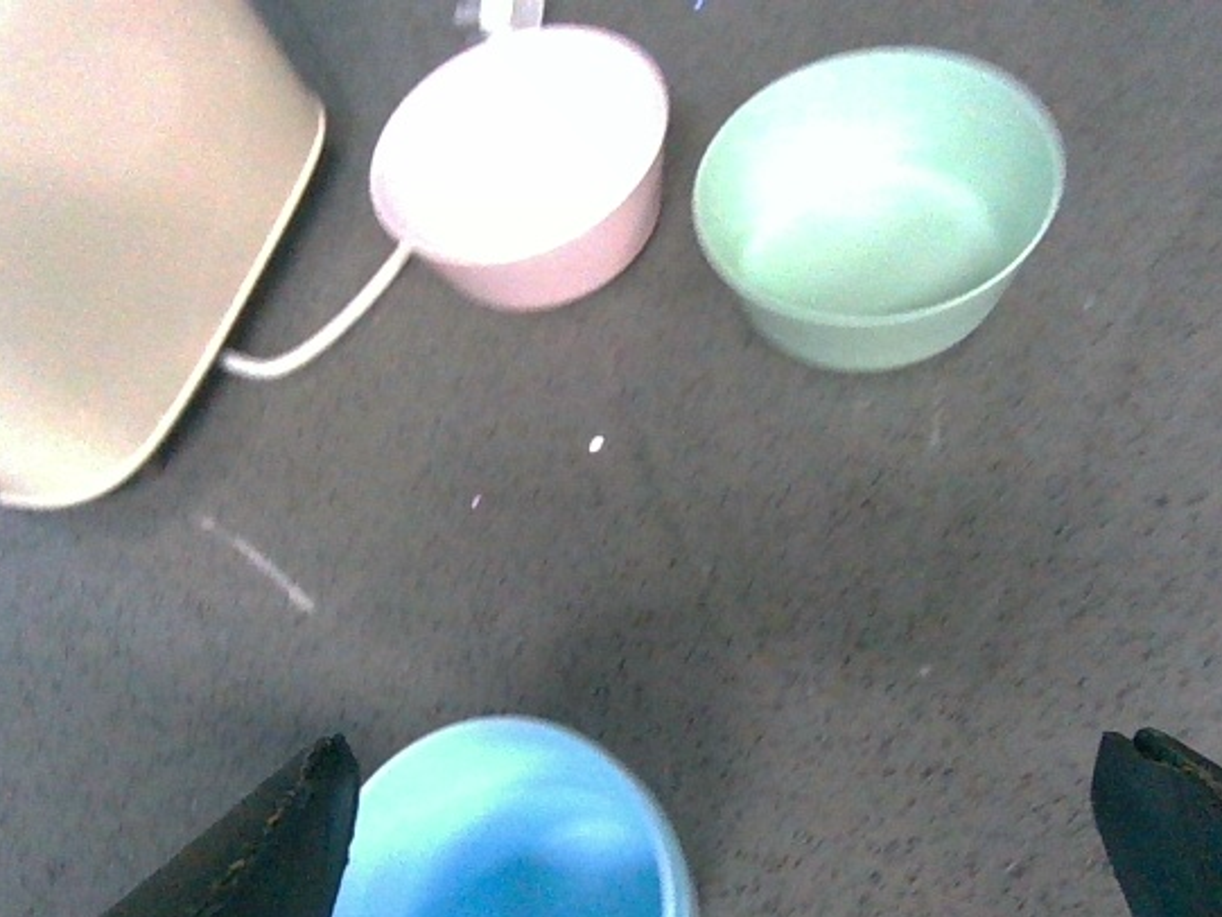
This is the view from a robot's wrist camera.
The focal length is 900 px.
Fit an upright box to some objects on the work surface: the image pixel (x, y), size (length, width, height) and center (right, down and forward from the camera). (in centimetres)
green bowl: [863, 211], [12.1, 11.6, 4.7], [9.3, -8.4, 32.9] cm

